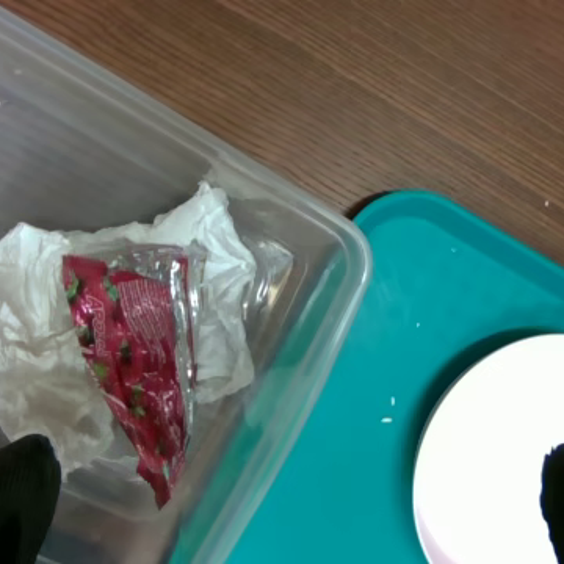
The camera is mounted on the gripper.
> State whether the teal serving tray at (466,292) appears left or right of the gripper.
Right.
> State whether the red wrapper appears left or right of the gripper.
Left.
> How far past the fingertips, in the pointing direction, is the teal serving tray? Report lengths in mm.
223mm.
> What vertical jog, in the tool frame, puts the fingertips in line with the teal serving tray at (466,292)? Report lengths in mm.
77mm down.
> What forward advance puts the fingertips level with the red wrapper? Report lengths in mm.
140mm.
